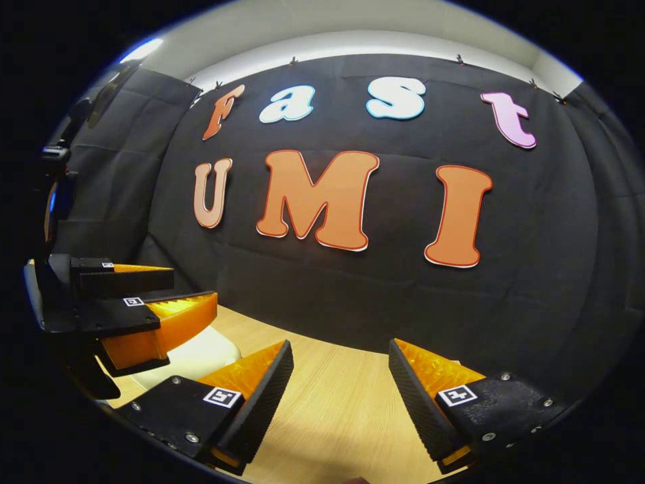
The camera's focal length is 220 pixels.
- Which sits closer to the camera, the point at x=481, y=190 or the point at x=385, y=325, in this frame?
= point at x=481, y=190
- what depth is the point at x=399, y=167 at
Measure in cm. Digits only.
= 51.3
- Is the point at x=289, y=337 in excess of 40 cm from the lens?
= Yes.
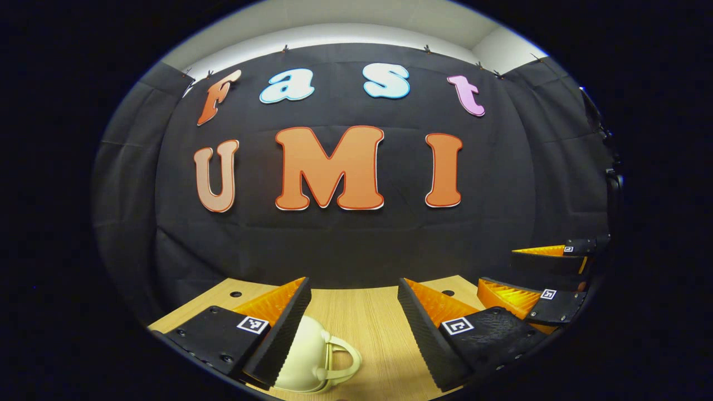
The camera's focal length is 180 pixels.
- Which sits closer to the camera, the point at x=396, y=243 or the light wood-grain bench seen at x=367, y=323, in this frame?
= light wood-grain bench seen at x=367, y=323
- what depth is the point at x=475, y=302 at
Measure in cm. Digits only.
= 48.5
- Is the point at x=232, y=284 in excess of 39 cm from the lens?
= Yes.
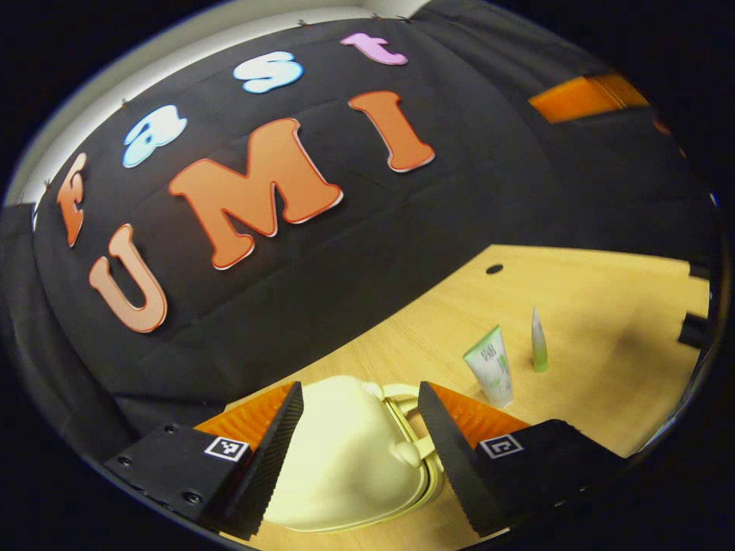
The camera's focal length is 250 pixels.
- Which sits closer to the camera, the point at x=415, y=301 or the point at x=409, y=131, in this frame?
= point at x=409, y=131
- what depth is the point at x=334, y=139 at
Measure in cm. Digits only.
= 56.1
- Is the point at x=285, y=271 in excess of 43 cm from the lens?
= Yes.
